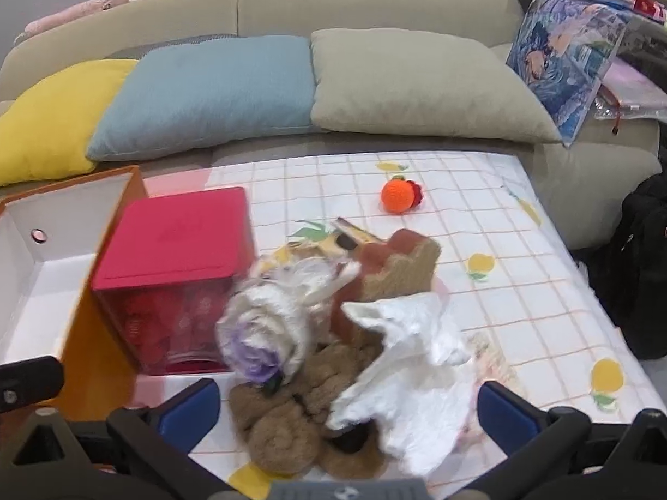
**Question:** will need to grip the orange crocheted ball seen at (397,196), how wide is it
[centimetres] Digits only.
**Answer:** 4

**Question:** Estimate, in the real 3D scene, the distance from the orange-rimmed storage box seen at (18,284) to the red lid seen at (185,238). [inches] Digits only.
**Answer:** 13

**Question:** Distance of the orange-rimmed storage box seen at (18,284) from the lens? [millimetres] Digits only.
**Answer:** 402

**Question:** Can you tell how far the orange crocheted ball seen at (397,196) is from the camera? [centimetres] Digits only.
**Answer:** 51

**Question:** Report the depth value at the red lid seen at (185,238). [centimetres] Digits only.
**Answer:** 30

